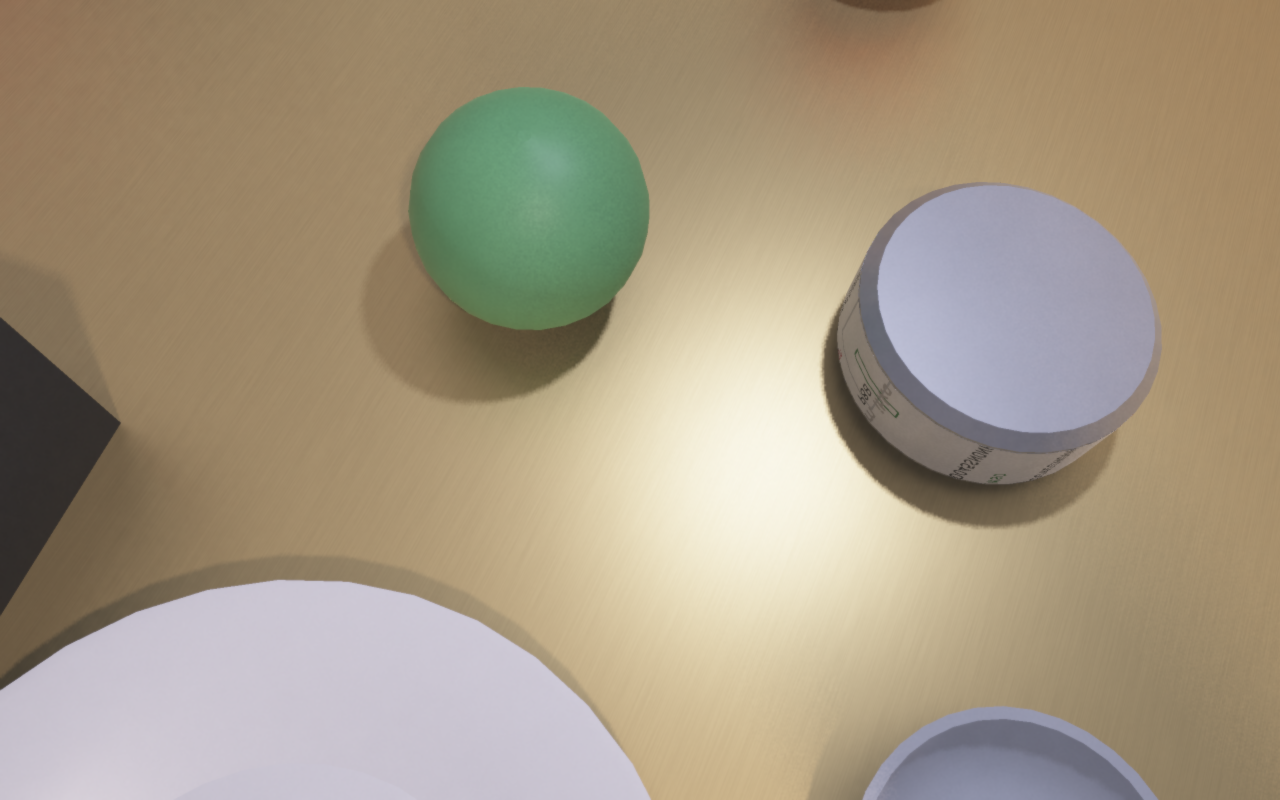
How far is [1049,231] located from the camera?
11.29 inches

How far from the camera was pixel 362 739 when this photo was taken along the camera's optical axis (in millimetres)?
250

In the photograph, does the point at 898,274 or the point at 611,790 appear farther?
the point at 898,274

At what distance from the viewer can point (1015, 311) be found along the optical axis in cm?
27.6

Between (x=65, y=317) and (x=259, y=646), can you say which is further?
(x=65, y=317)

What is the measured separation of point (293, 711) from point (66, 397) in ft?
0.33

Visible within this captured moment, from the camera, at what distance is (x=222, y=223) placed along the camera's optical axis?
12.35 inches

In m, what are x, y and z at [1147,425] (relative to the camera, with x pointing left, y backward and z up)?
(-0.153, -0.303, -0.008)

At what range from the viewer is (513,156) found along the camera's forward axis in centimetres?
25.0

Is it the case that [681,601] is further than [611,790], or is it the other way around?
[681,601]

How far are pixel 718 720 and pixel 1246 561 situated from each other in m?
0.16

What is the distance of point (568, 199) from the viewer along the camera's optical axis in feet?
0.82

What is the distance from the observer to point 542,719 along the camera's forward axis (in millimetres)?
245

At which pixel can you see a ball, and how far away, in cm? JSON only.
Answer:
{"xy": [529, 208], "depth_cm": 24.9}

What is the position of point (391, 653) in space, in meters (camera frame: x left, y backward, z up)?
(0.062, -0.251, -0.063)

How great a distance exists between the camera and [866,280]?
0.919 feet

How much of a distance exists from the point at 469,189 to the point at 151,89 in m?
0.15

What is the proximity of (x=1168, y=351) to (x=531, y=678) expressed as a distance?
0.22 m
